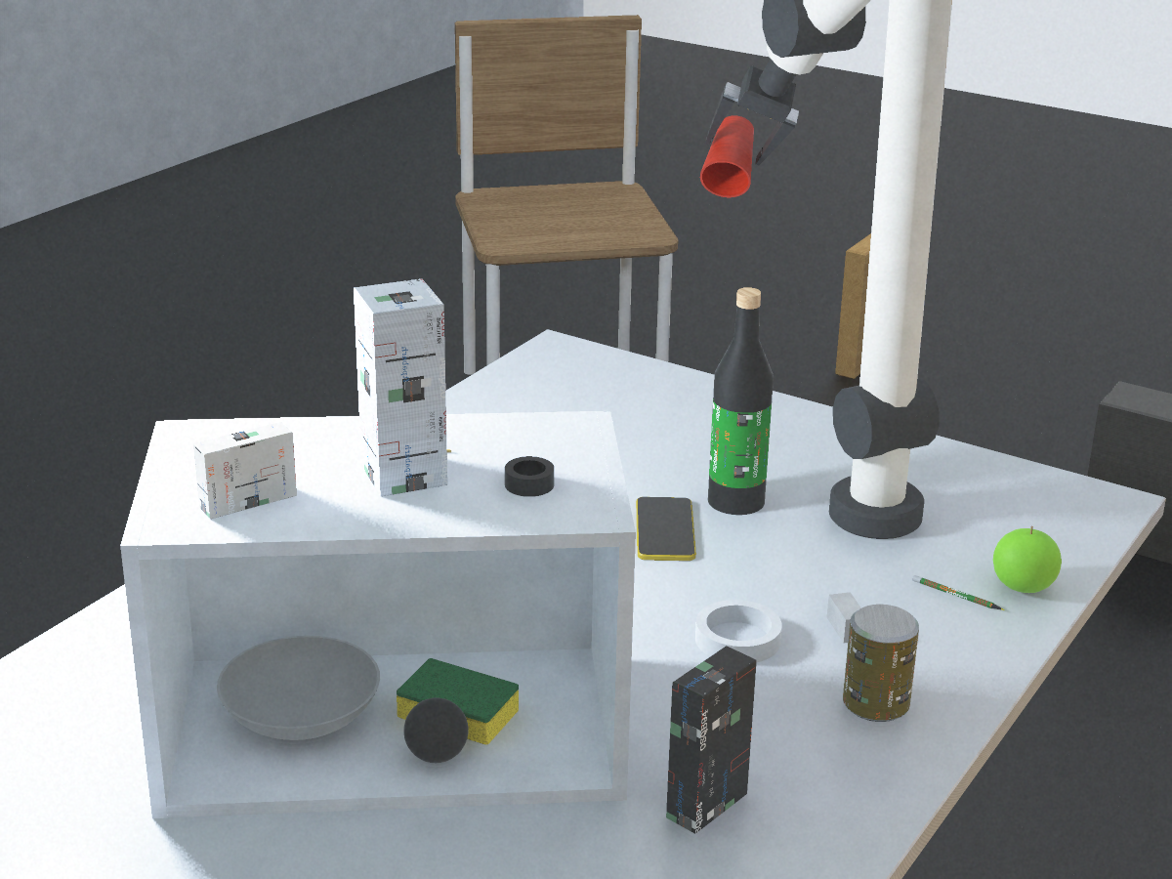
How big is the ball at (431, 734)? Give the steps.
Actual size ≈ 6.5 cm
Endpoints: (413, 753), (458, 707)
Size in the image = √((458 − 413)² + (753 − 707)²) = 64 px
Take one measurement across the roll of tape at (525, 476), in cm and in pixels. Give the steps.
Actual size ≈ 4.8 cm
Endpoints: (505, 476), (554, 476)
Size in the image = 554 − 505 = 49 px
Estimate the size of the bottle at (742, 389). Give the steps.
Actual size ≈ 30.8 cm
Endpoints: (736, 514), (748, 287)
Size in the image = √((748 − 736)² + (514 − 287)²) = 227 px
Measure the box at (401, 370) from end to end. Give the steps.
Actual size ≈ 20.5 cm
Endpoints: (398, 282), (407, 491)
Size in the image = √((407 − 398)² + (491 − 282)²) = 209 px
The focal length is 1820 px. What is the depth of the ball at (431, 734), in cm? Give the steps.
Depth = focal length × actual size ÷ size in the image = 1820 × 6.5 ÷ 64 = 184.8 cm
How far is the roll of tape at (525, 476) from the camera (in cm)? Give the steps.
Depth = focal length × actual size ÷ size in the image = 1820 × 4.8 ÷ 49 = 178.3 cm
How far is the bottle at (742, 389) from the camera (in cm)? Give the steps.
Depth = focal length × actual size ÷ size in the image = 1820 × 30.8 ÷ 227 = 246.9 cm
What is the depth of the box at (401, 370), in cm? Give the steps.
Depth = focal length × actual size ÷ size in the image = 1820 × 20.5 ÷ 209 = 178.5 cm
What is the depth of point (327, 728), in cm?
187.4
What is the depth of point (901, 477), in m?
2.335
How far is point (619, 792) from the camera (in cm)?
185.2
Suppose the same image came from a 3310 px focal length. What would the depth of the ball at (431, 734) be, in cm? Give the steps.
Depth = focal length × actual size ÷ size in the image = 3310 × 6.5 ÷ 64 = 336.2 cm
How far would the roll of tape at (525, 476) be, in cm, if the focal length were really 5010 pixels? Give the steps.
Depth = focal length × actual size ÷ size in the image = 5010 × 4.8 ÷ 49 = 490.8 cm
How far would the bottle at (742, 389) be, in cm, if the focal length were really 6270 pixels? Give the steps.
Depth = focal length × actual size ÷ size in the image = 6270 × 30.8 ÷ 227 = 850.7 cm
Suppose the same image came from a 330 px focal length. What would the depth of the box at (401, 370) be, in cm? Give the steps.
Depth = focal length × actual size ÷ size in the image = 330 × 20.5 ÷ 209 = 32.4 cm
